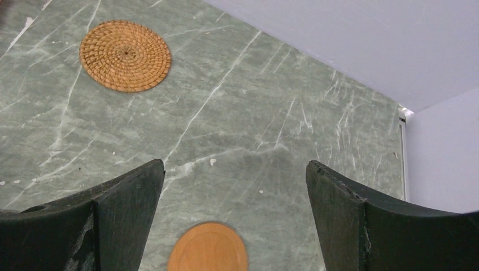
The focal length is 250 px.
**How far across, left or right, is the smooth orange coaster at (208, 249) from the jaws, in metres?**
Probably 0.034 m to the left.

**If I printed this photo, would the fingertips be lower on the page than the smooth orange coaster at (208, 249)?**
No.

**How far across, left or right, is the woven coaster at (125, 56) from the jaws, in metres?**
Probably 0.148 m to the left.

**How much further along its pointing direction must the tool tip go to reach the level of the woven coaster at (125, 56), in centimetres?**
Estimated 19.7 cm.

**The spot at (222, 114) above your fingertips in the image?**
Yes.

